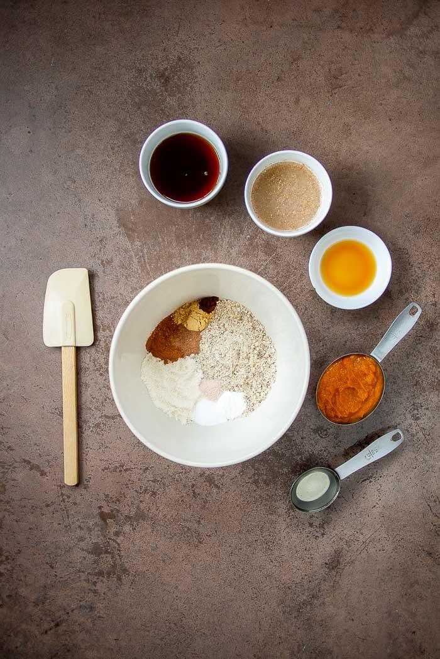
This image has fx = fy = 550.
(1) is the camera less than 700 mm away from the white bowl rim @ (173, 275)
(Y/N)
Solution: Y
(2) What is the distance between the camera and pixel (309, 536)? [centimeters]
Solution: ~64.8 cm
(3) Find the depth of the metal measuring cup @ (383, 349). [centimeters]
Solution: ~62.1 cm
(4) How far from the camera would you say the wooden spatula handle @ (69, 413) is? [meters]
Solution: ~0.630 m
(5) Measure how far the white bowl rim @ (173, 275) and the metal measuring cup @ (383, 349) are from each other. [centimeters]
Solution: ~25.6 cm
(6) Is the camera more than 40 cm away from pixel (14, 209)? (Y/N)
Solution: Y
